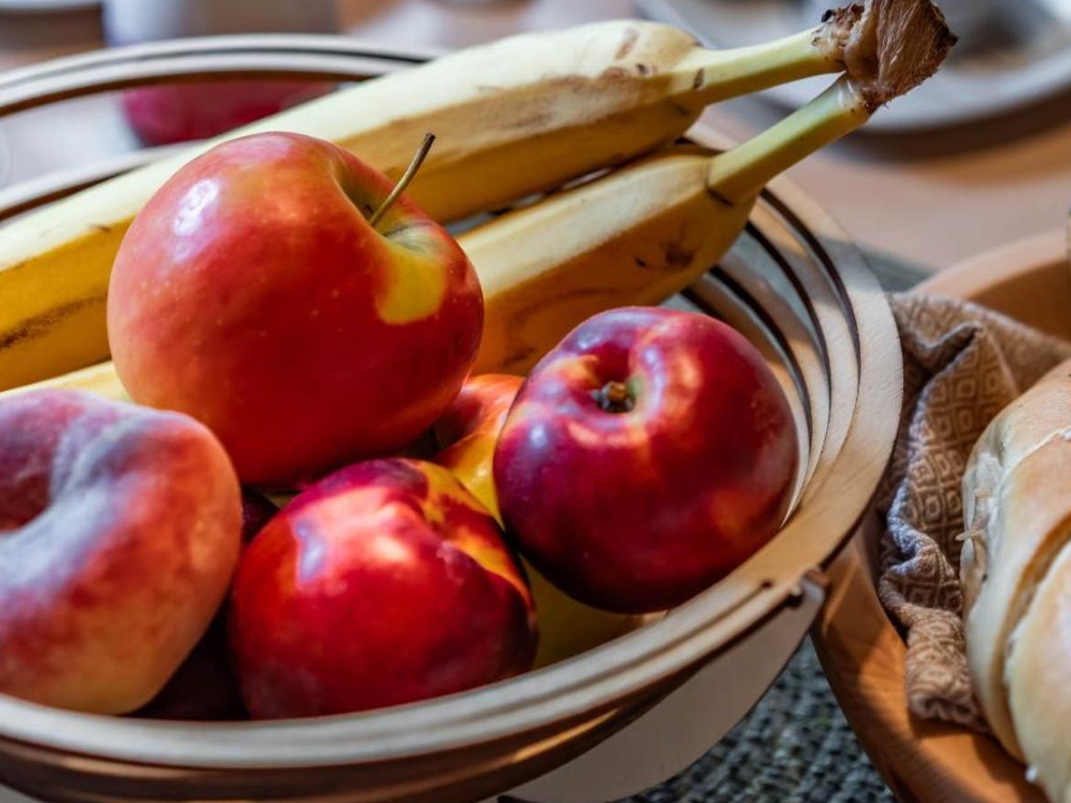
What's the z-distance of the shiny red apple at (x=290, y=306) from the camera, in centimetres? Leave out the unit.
47

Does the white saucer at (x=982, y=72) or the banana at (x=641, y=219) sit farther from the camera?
white saucer

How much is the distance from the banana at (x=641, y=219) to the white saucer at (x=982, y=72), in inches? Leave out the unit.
10

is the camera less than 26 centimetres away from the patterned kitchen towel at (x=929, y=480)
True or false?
false

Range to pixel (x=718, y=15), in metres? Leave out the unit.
0.77

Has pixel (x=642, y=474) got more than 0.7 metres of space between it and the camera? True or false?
false

